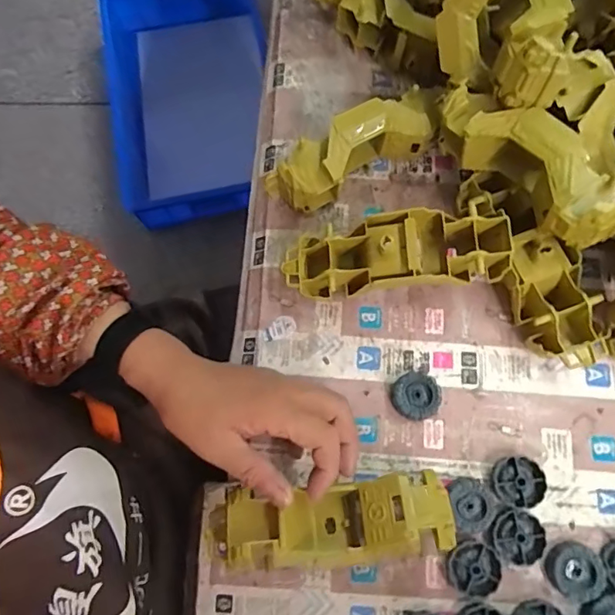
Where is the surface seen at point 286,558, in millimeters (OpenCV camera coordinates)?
(-14, 171, 342)

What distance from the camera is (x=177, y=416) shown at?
0.345 metres

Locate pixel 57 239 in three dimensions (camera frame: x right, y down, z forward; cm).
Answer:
(-20.1, -5.5, 40.4)

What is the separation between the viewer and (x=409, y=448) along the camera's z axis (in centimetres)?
40.9

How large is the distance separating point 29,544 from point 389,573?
25.3 centimetres

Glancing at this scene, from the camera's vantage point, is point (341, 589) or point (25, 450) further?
point (341, 589)

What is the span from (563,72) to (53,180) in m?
1.405

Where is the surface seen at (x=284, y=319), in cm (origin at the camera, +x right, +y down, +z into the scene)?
(-2.0, 1.1, 44.3)

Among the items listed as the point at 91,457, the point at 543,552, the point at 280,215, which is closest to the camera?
the point at 91,457

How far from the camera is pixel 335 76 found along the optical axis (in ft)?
1.699

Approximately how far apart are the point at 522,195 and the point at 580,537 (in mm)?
274

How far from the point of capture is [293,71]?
1.709 feet

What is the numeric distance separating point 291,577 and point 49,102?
1.528m

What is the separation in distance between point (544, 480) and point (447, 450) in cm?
7.3

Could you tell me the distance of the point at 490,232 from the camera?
1.312ft

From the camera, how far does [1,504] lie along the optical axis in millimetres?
265

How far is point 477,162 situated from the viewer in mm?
423

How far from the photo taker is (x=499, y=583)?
1.247 feet

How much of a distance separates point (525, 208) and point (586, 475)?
0.721ft

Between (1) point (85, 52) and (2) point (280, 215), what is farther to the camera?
(1) point (85, 52)

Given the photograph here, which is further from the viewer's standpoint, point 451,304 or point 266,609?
point 451,304

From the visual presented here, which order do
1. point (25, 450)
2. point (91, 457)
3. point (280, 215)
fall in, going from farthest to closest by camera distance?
point (280, 215) > point (91, 457) > point (25, 450)

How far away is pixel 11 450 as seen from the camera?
280 mm
